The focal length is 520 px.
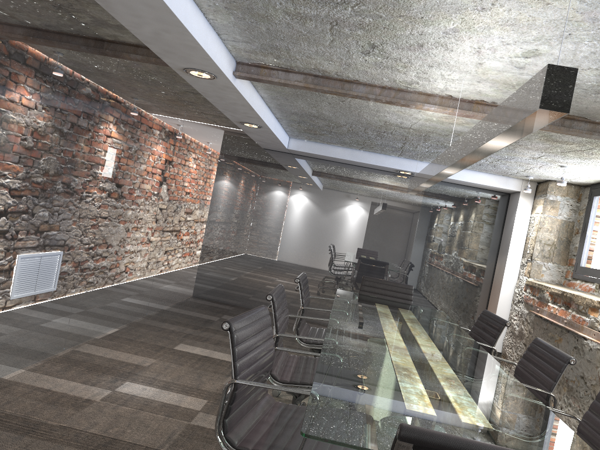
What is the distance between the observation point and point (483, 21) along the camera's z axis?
2.06 m

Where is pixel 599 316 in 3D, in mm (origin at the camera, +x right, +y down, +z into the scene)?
(2212, 674, 3842)

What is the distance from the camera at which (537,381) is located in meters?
2.70

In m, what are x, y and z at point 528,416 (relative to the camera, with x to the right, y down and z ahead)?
(0.82, 0.69, 1.86)

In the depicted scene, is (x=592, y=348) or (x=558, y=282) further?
(x=558, y=282)

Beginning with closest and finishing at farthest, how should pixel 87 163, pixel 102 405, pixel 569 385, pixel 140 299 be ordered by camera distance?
1. pixel 102 405
2. pixel 87 163
3. pixel 569 385
4. pixel 140 299

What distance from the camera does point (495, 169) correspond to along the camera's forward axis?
217 inches

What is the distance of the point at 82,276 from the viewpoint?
3743mm

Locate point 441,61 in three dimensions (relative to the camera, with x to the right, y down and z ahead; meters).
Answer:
(0.71, -0.82, 2.59)

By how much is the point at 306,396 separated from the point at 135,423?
0.93m

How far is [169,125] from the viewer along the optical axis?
4.77 m

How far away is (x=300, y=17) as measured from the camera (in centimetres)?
238

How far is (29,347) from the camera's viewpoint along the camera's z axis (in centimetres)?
325

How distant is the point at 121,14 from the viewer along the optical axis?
240cm

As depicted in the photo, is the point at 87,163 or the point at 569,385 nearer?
the point at 87,163

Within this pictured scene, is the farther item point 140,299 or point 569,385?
point 140,299

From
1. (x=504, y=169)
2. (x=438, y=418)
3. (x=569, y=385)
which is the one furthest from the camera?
(x=504, y=169)

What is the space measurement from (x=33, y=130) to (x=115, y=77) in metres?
0.94

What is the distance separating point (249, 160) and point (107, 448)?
4.51 meters

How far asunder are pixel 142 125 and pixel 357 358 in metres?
2.88

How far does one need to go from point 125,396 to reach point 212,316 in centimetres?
262

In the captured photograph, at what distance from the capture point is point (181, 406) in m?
3.12

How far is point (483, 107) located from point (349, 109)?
45.2 inches
